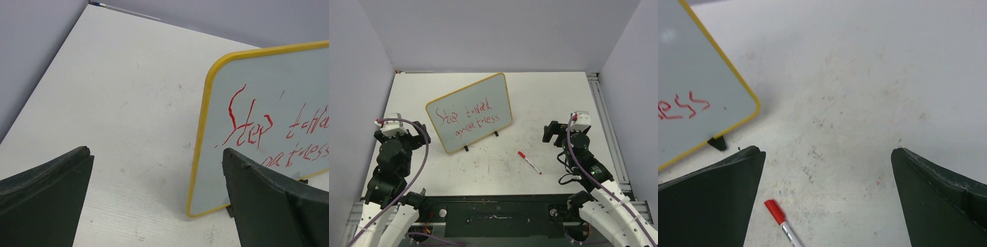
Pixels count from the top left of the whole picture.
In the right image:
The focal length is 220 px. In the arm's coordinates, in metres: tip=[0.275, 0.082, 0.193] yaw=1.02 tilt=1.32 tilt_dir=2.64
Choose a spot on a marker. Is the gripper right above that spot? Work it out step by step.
Marker: at (782, 219)
Spot straight below the gripper: (853, 192)
Gap right in the picture ≈ -0.105 m
Gap up in the picture ≈ -0.037 m
Picture right, in the arm's axes = (cos(yaw), sin(yaw)) = (cos(1.02), sin(1.02)) = (0.523, 0.852)
Picture up, in the arm's axes = (-sin(yaw), cos(yaw)) = (-0.852, 0.523)
Move = gap right × picture right + gap up × picture up = -0.105 × (0.523, 0.852) + (-0.037) × (-0.852, 0.523) = (-0.023, -0.109) m
Target = tip + move = (0.275, 0.082) + (-0.023, -0.109) = (0.252, -0.027) m
Distance to move = √((-0.023)² + (-0.109)²) = 0.111 m
Lined up (within 0.02 m)? 0.111 ≥ 0.02, so no
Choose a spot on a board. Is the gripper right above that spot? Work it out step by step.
Board: at (667, 77)
Spot straight below the gripper: (853, 192)
Gap right in the picture ≈ -0.239 m
Gap up in the picture ≈ 0.139 m
Picture right, in the arm's axes = (cos(yaw), sin(yaw)) = (cos(1.02), sin(1.02)) = (0.523, 0.852)
Picture up, in the arm's axes = (-sin(yaw), cos(yaw)) = (-0.852, 0.523)
Move = gap right × picture right + gap up × picture up = -0.239 × (0.523, 0.852) + 0.139 × (-0.852, 0.523) = (-0.243, -0.131) m
Target = tip + move = (0.275, 0.082) + (-0.243, -0.131) = (0.032, -0.049) m
Distance to move = √((-0.243)² + (-0.131)²) = 0.276 m
Lined up (within 0.02 m)? 0.276 ≥ 0.02, so no
